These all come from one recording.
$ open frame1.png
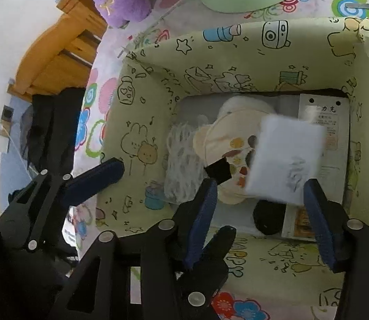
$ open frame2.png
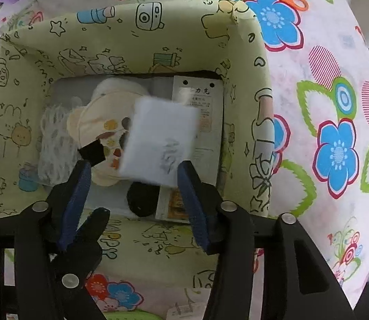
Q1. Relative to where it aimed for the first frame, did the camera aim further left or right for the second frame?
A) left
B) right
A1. B

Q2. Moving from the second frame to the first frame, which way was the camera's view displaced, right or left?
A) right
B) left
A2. B

